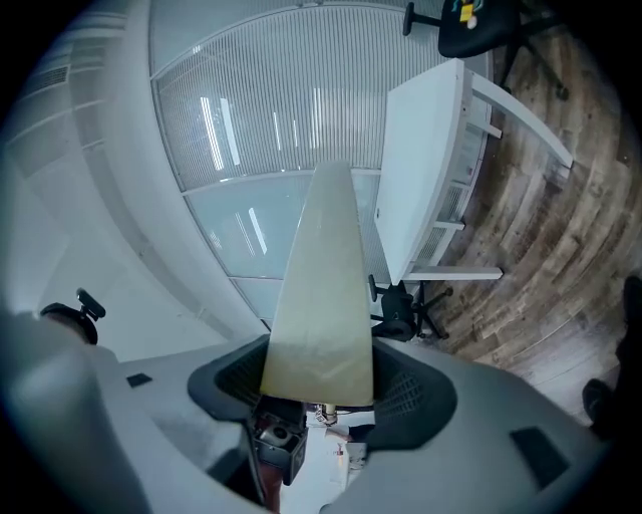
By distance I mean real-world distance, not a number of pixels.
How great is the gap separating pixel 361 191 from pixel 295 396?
1025mm

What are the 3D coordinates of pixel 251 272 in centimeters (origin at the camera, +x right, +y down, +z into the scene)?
(-78.7, 17.0, 157.1)

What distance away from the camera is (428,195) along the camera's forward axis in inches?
14.07

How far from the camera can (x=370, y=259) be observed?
1.291 meters

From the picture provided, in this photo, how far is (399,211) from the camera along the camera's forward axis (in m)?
0.577

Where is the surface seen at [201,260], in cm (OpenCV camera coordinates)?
(-143.5, 4.0, 150.7)

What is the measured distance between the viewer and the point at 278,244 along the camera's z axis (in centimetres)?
128.0

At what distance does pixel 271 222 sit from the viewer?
114.0 cm

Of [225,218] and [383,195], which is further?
[225,218]

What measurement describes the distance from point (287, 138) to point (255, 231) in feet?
2.491

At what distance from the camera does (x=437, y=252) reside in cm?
116.8

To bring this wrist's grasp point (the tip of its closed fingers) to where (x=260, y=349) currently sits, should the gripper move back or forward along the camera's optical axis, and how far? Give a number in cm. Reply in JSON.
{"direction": "back", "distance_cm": 2.3}

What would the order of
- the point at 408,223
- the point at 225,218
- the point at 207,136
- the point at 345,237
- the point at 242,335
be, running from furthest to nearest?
1. the point at 242,335
2. the point at 225,218
3. the point at 207,136
4. the point at 408,223
5. the point at 345,237

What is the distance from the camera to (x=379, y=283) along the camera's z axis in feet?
4.897

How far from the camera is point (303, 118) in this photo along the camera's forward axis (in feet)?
2.187

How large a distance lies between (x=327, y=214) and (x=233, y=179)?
112.4cm

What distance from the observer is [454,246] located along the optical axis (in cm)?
101.4

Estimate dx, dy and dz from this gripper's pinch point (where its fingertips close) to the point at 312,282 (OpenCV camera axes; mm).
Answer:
(-1, -34, 4)

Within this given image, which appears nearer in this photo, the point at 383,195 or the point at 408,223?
the point at 408,223

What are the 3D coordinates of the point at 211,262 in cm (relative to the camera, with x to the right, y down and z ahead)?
(-128.1, 6.2, 151.0)

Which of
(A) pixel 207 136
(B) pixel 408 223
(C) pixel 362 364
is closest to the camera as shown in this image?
(C) pixel 362 364

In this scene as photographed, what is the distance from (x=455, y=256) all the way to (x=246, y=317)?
299.6 centimetres

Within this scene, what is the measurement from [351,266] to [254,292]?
6.565ft

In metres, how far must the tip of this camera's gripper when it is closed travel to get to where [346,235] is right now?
0.081

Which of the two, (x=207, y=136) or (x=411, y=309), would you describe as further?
(x=411, y=309)

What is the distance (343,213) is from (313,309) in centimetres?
9.5

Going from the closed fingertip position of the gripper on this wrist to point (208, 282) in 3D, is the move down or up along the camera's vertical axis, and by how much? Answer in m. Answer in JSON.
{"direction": "down", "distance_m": 0.300}
